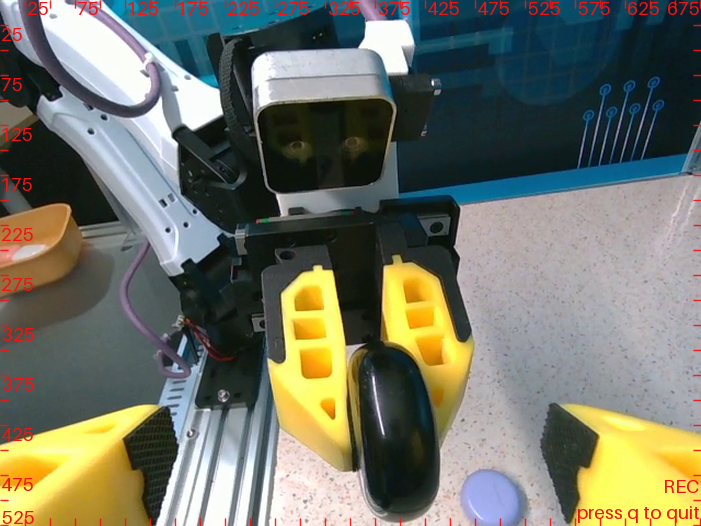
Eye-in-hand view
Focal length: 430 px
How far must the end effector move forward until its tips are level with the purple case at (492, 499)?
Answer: Around 16.6 centimetres to go.
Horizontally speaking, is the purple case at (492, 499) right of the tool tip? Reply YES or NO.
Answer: YES
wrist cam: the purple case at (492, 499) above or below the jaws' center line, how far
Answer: You need 25.9 centimetres down.
